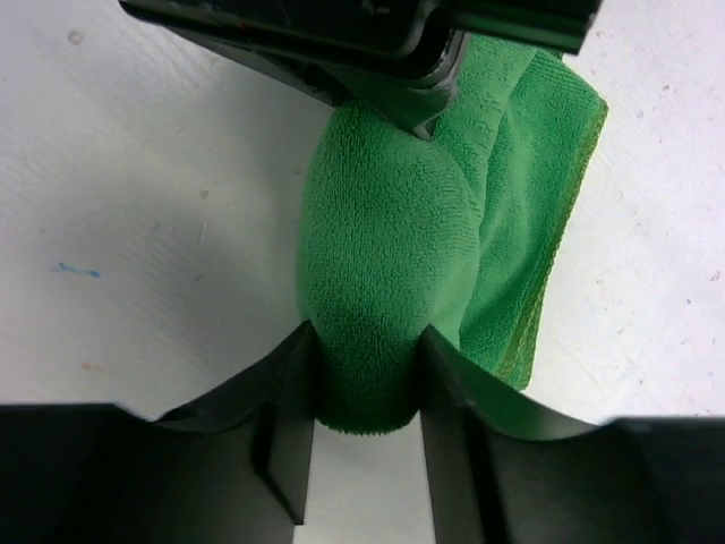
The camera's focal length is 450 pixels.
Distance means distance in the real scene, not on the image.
<question>Compute the norm of the vector from the spot at column 240, row 350 to the spot at column 594, row 240. Answer in a sentence.</question>
<answer>The spot at column 240, row 350 and the spot at column 594, row 240 are 6.6 inches apart.</answer>
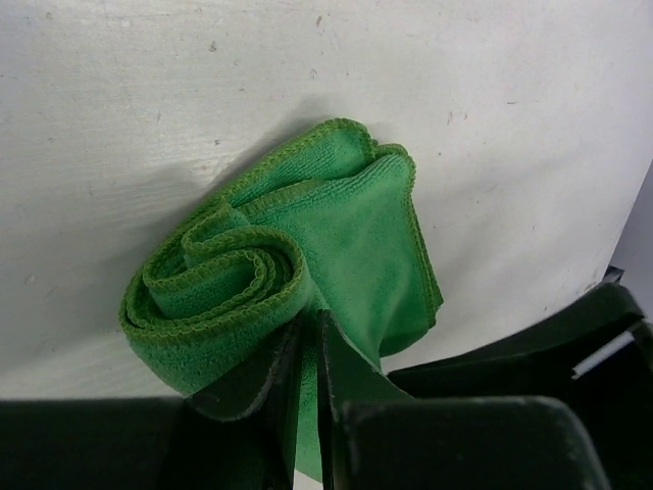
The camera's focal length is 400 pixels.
<question>Compute the norm of the vector from the spot at column 480, row 332 to the spot at column 520, row 300. Answer in a sentence.</question>
<answer>The spot at column 480, row 332 and the spot at column 520, row 300 are 2.7 inches apart.</answer>
